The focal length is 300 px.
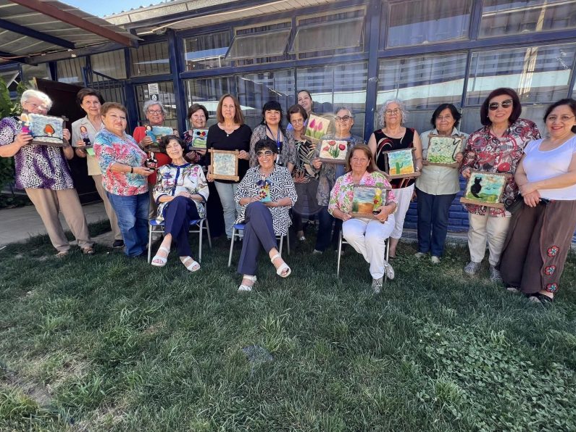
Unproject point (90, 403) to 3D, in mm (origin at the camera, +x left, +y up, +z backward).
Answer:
(1235, -1178, -1911)

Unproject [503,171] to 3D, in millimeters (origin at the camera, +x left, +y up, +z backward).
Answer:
(-2329, 481, -3096)

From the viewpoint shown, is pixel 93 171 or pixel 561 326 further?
pixel 93 171

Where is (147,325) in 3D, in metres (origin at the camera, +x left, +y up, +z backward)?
(1.23, -0.97, -2.66)

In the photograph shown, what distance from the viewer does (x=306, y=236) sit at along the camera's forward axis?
15.9 ft

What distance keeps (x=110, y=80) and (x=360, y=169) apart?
6574 millimetres

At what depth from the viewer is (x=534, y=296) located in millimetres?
2949

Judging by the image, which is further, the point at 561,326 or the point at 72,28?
the point at 72,28

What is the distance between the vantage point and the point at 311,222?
5225 millimetres

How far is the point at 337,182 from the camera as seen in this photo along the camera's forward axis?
11.3 ft

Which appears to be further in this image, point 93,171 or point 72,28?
point 72,28

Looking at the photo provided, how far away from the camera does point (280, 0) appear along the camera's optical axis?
4391mm

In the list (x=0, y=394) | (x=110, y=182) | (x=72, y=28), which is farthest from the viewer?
(x=72, y=28)

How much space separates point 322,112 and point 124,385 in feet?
15.5

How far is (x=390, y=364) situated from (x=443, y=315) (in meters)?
0.87

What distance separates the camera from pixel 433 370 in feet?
6.77

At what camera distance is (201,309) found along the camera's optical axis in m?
2.83

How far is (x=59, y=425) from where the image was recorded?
5.77 feet

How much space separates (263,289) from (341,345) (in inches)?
44.5

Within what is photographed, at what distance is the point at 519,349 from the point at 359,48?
14.9ft

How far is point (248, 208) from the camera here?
11.3 ft

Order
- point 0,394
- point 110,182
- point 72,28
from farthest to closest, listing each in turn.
point 72,28, point 110,182, point 0,394

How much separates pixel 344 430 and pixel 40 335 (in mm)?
2484
